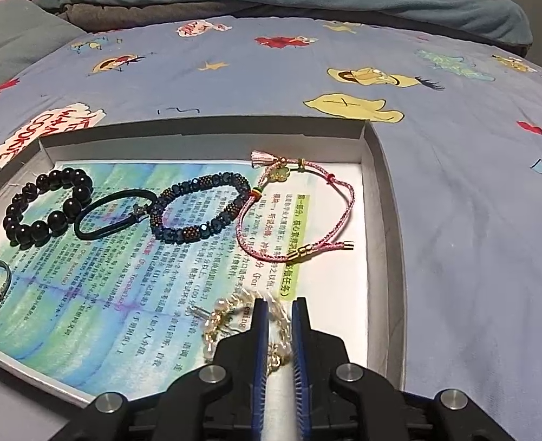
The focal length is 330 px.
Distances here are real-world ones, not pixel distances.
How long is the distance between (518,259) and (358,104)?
22.9 cm

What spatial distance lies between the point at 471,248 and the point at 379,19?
3.139 feet

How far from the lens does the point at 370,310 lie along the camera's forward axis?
13.7 centimetres

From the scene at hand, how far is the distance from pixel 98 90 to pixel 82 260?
0.374m

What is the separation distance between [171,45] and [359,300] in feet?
2.260

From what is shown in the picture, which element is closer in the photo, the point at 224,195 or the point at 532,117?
the point at 224,195

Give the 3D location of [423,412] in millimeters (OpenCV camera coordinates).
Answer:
(36, 45, 64)

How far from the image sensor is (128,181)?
234 mm

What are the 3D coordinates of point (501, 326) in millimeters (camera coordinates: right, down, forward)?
(110, 50, 125)

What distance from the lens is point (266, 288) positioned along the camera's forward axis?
0.155 metres

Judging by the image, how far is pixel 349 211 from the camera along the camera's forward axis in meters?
0.189

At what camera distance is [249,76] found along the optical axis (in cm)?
42.3

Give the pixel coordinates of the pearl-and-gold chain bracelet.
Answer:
(227, 316)

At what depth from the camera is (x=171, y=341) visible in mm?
135

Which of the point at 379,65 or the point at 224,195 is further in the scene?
the point at 379,65

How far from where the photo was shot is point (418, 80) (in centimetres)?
41.2

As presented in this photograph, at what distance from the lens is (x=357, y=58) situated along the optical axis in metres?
0.501

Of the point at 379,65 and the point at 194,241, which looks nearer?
the point at 194,241
